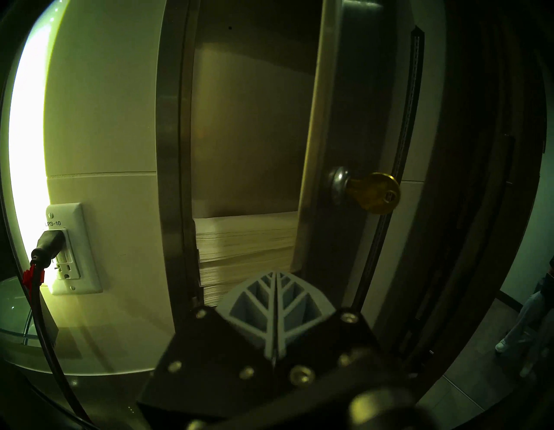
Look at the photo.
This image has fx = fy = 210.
Could you check which is nearer to the camera, the surface at 153,362 or the wall outlet seen at 69,248? Format: JSON
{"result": "wall outlet seen at 69,248"}
What is the true 3D distance from the surface at 316,407 to the wall outlet seen at 69,248, in m? Roughly is fine. Format: JSON
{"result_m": 0.29}
Estimate the distance from the camera to the surface at 250,227. (Unit: m) Roughly is fine. Format: JSON
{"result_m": 0.33}
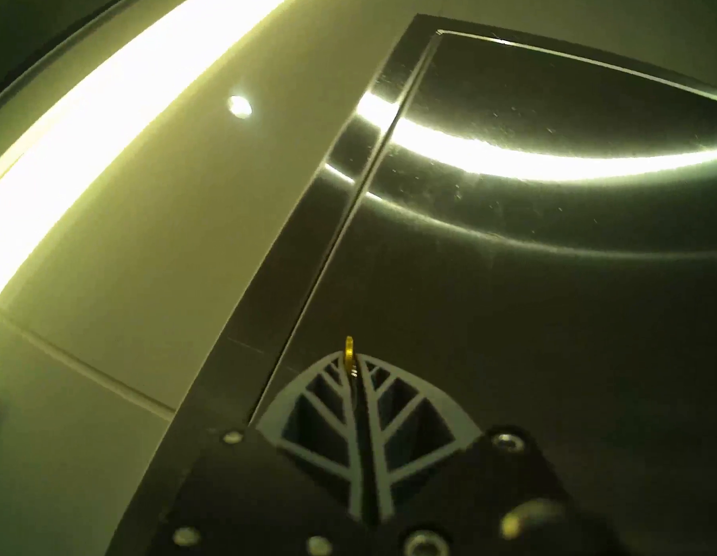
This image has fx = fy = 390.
Could you check which is nearer to the camera, the surface at 318,5 or the towel dispenser seen at 584,250? Format: JSON
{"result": "towel dispenser seen at 584,250"}
What is the true 3D distance from the towel dispenser seen at 584,250 to the surface at 143,322, in m? Roughly is fine. Format: JSON
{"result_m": 0.18}
Estimate the distance from the camera to the surface at 210,224. (Unit: m) Roughly is fine. Format: JSON
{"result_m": 0.18}
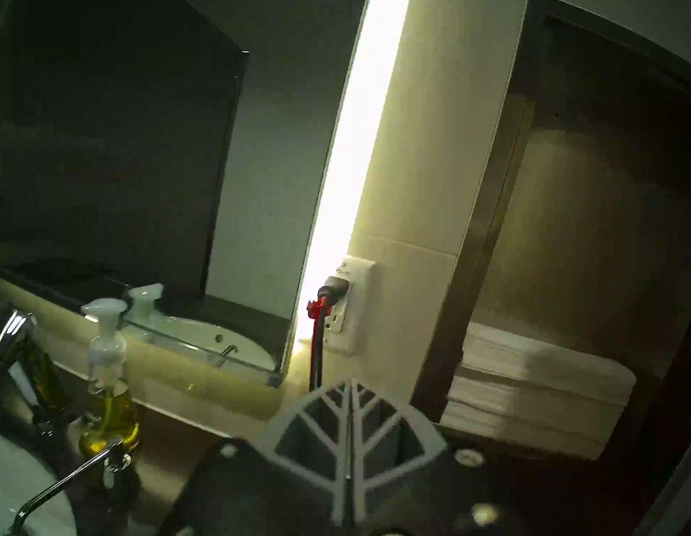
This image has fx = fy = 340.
Could you check which is nearer to the camera, the surface at 198,507 or the surface at 468,289? Format: JSON
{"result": "surface at 198,507"}
What is the true 3D distance from the soap bottle seen at 108,408 to the surface at 468,289, in m? Roughly is fine. Format: JSON
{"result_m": 0.45}
Estimate the distance from the camera to the surface at 512,308. (Unit: m) Roughly is fine. Format: JSON
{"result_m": 0.46}
